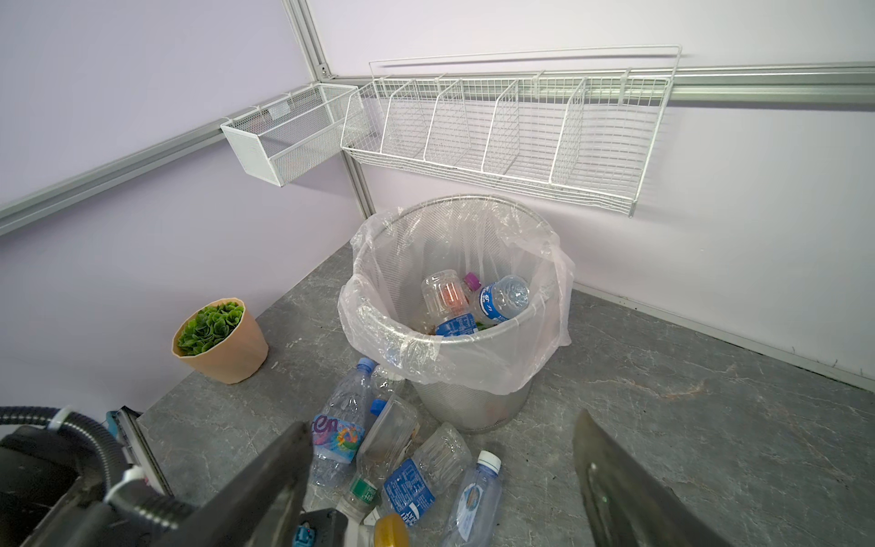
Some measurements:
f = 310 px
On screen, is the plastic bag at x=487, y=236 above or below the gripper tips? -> In the photo, the plastic bag at x=487, y=236 is above the gripper tips.
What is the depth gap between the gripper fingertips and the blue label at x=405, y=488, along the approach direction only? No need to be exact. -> Looks like 18 cm.
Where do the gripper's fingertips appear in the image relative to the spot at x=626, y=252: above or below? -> In the image, the gripper's fingertips are below the spot at x=626, y=252.
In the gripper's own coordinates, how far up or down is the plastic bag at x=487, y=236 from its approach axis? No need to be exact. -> It's 10 cm down in the gripper's frame.
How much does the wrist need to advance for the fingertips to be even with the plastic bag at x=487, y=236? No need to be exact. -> 39 cm.
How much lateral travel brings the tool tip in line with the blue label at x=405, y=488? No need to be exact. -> 5 cm left, more or less.
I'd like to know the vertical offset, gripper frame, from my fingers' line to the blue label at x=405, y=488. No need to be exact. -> It's 35 cm down.
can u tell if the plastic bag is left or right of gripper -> Easy: right.
